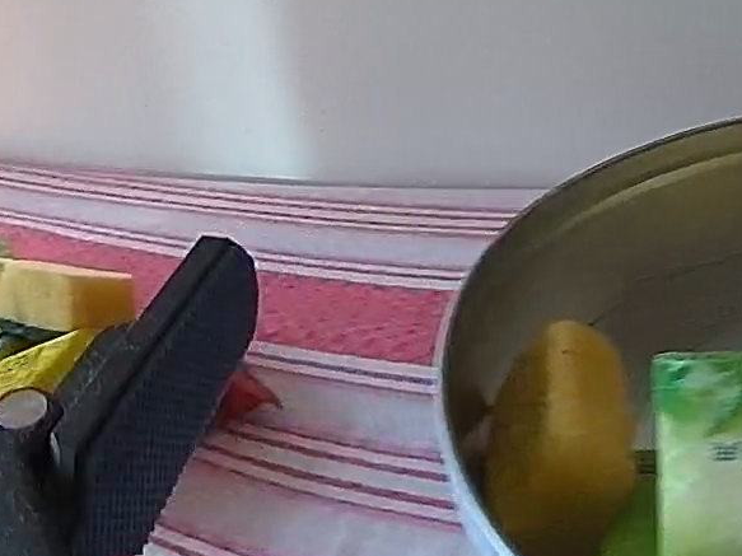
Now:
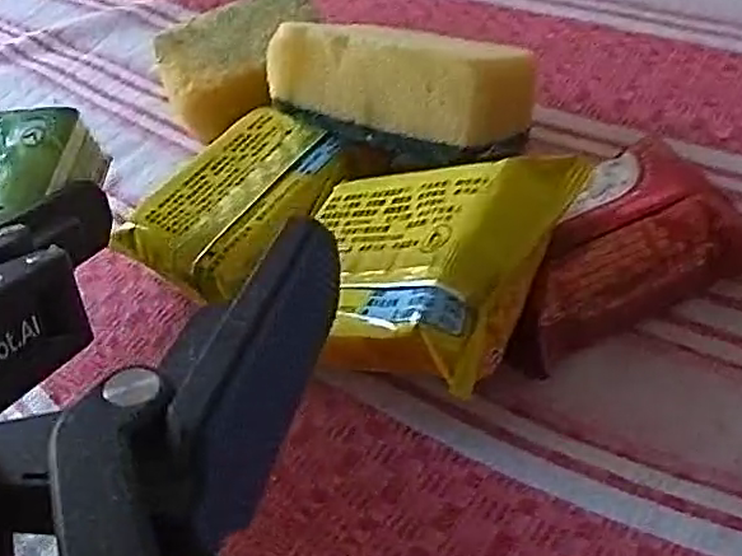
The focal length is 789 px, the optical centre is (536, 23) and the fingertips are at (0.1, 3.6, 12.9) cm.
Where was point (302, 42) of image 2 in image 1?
out of view
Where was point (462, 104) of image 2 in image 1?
[64, 304]
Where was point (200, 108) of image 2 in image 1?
out of view
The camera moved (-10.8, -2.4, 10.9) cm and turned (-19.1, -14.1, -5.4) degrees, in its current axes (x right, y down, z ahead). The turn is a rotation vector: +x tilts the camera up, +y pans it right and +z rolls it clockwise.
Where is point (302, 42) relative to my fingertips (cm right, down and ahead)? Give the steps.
In image 1: out of view, so can't triangulate
Estimated depth: about 26.0 cm
Right of the camera: about -8.0 cm
Down from the camera: about 0.7 cm
From the fingertips = (right, down, depth) - fingertips = (-8.0, 0.7, 26.0) - (0.1, 3.6, 12.9) = (-8.1, -2.9, 13.1) cm
Between the fingers? no
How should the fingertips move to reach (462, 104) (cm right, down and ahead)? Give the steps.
In image 1: (64, 304)
Lens distortion: too large to triangulate
Estimated depth: about 23.2 cm
Right of the camera = (x - centre x) * depth / focal length = (462 - 536) * 23.2 / 789 = -2.2 cm
Down from the camera = (y - centre y) * depth / focal length = (104 - 23) * 23.2 / 789 = 2.4 cm
From the fingertips = (right, down, depth) - fingertips = (-2.2, 2.4, 23.2) - (0.1, 3.6, 12.9) = (-2.3, -1.2, 10.3) cm
Between the fingers? no
